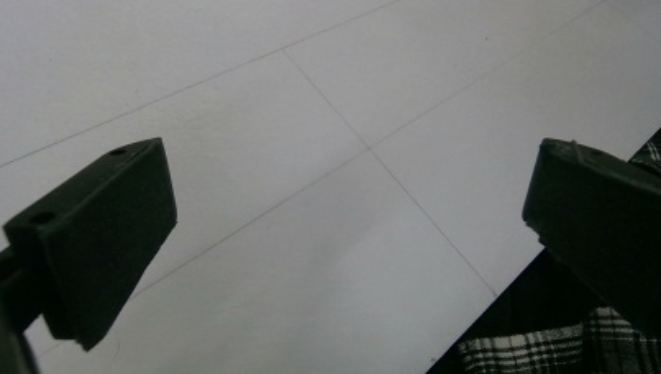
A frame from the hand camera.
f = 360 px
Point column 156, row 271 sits 0.16 meters from the camera.
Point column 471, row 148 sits 0.23 meters from the camera.
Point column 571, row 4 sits 0.32 meters from the camera.
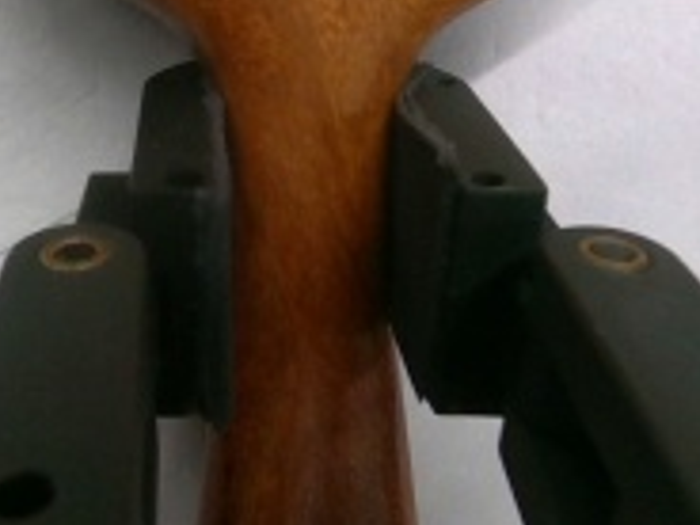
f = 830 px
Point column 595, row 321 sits 0.07 meters from the camera.
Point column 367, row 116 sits 0.09 meters from the camera.
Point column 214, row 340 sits 0.08 meters from the camera.
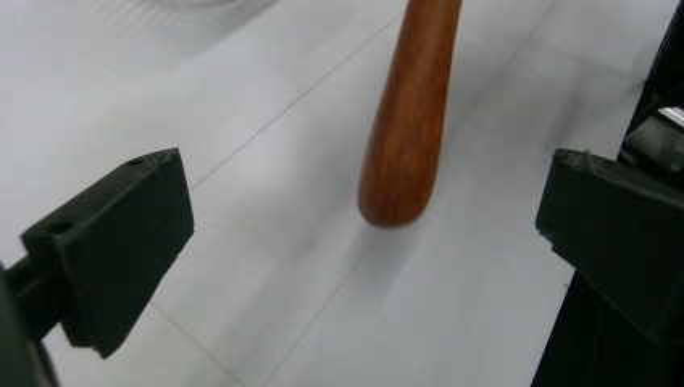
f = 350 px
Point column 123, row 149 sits 0.19 meters from the camera.
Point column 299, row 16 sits 0.25 meters from the camera.
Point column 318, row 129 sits 0.22 meters from the camera.
